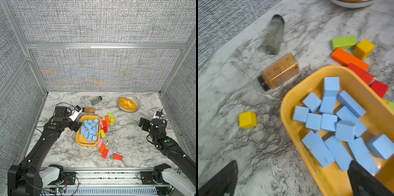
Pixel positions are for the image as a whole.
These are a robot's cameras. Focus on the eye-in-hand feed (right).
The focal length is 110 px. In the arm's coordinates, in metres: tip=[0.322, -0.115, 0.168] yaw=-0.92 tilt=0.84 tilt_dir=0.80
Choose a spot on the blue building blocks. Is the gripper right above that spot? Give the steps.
Blue building blocks: at (335, 121)
Spot straight below the gripper: (300, 156)
Gap right in the image ≈ 0.070 m
Gap up in the image ≈ 0.060 m
Image right, in the arm's axes = (cos(yaw), sin(yaw)) = (cos(-0.92), sin(-0.92)) = (0.606, -0.796)
Image up, in the arm's axes = (-sin(yaw), cos(yaw)) = (0.796, 0.606)
Move = gap right × image right + gap up × image up = 0.070 × (0.606, -0.796) + 0.060 × (0.796, 0.606) = (0.090, -0.019) m
Goal = tip + move = (0.322, -0.115) + (0.090, -0.019) = (0.412, -0.134) m
Distance to move = √(0.090² + (-0.019)²) = 0.092 m
Lined up (within 0.02 m)? 0.092 ≥ 0.02, so no
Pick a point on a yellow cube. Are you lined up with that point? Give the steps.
Yellow cube: at (247, 119)
Spot straight below the gripper: (300, 156)
Gap right in the image ≈ -0.122 m
Gap up in the image ≈ 0.069 m
Image right, in the arm's axes = (cos(yaw), sin(yaw)) = (cos(-0.92), sin(-0.92)) = (0.606, -0.796)
Image up, in the arm's axes = (-sin(yaw), cos(yaw)) = (0.796, 0.606)
Move = gap right × image right + gap up × image up = -0.122 × (0.606, -0.796) + 0.069 × (0.796, 0.606) = (-0.019, 0.139) m
Goal = tip + move = (0.322, -0.115) + (-0.019, 0.139) = (0.303, 0.024) m
Distance to move = √((-0.019)² + 0.139²) = 0.140 m
Lined up (within 0.02 m)? 0.140 ≥ 0.02, so no
